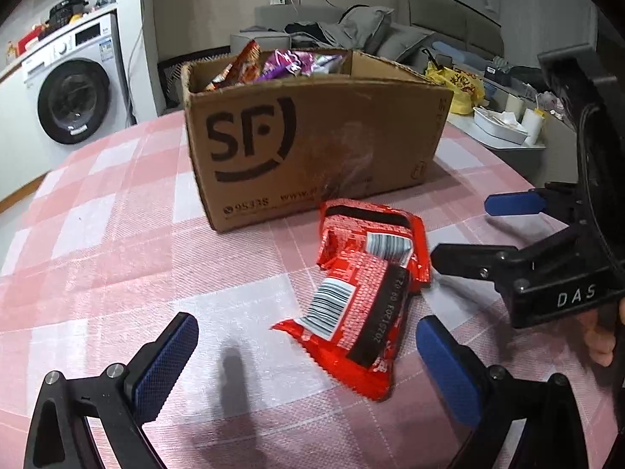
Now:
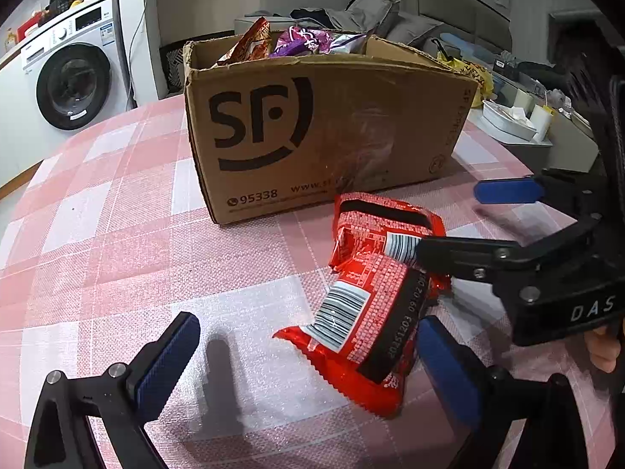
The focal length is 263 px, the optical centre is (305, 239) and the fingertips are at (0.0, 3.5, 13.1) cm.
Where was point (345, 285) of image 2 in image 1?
[333, 281]
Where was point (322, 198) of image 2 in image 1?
[309, 205]
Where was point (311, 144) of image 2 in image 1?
[297, 156]
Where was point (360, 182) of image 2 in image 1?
[345, 189]
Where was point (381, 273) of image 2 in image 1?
[364, 268]
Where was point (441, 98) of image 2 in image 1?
[416, 110]
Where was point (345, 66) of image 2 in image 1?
[324, 86]
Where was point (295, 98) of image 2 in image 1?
[280, 117]
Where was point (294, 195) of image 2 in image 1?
[283, 203]
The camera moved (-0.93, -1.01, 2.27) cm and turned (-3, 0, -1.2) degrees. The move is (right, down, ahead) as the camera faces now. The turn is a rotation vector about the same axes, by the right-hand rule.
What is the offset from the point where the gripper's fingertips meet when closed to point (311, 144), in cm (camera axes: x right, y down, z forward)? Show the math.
Match in image 1: (297, 156)
Lens distortion: small
With the camera's turn undone = (297, 156) rotated by (3, 0, 1.2) degrees = (299, 140)
Disparity in x = 299 - 311 = -12 px
Pixels from centre = 299 - 305 = -6 px
Depth = (focal length * move right - pixels from centre * move ahead) / disparity = (263 * (-0.93) - (-6) * 2.27) / (-12) = (-244.59 - (-13.62)) / (-12) = -230.97 / (-12) = 19.2 cm
Right of the camera ≈ 0.4 cm
Down from the camera ≈ -7.3 cm
Offset = (right, down, depth) - fingertips = (0.4, -7.3, 19.2) - (0.0, 3.5, 13.1) = (0.4, -10.8, 6.1) cm
Between the fingers? no
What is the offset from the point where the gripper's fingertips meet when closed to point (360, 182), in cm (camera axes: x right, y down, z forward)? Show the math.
Match in image 1: (345, 189)
Lens distortion: too large to triangulate
Depth ≈ 23.7 cm
Right of the camera ≈ 5.1 cm
Down from the camera ≈ -5.3 cm
Offset = (right, down, depth) - fingertips = (5.1, -5.3, 23.7) - (0.0, 3.5, 13.1) = (5.1, -8.8, 10.6) cm
Between the fingers? no
